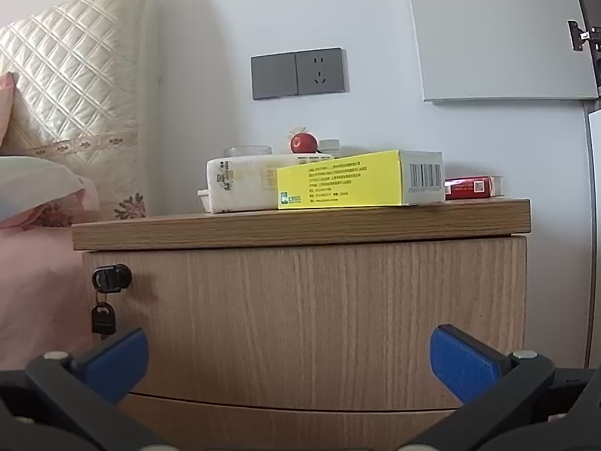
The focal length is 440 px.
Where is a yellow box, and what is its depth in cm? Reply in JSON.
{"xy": [386, 178], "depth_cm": 31.0}
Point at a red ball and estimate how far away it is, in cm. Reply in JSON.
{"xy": [304, 143], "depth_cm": 50.9}
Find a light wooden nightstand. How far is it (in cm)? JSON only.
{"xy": [290, 326], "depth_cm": 35.1}
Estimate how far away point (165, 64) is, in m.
0.829
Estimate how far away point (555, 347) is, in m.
0.730
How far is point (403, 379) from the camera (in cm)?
33.1
